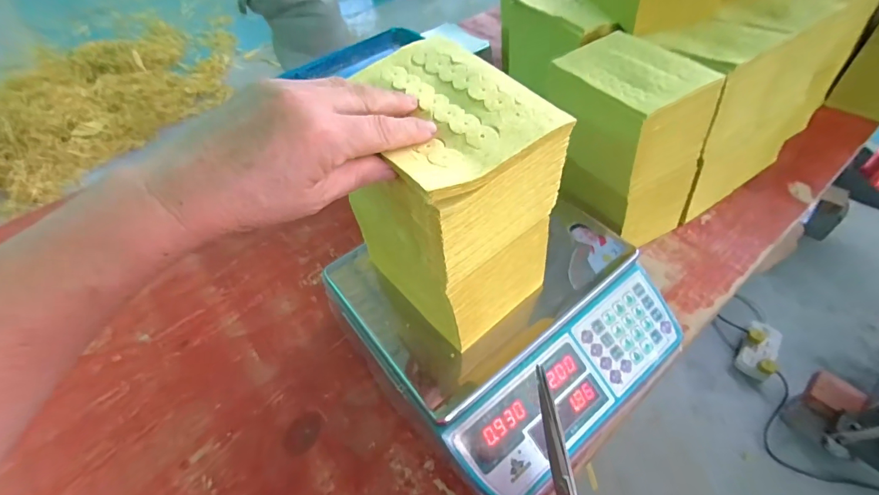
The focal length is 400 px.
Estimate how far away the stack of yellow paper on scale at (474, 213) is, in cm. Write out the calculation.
Edges: (460, 47), (460, 352)
Real size: about 27.7 cm
Size in pixels = 352 - 47 = 305 px
Distance = focal length * real size / size in pixels = 400 * 27.7 / 305 = 36.3 cm
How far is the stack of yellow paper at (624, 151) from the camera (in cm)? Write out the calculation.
Edges: (648, 42), (591, 215)
Real size: about 25.1 cm
Size in pixels = sqrt((648 - 591)^2 + (215 - 42)^2) = 182 px
Distance = focal length * real size / size in pixels = 400 * 25.1 / 182 = 55.2 cm
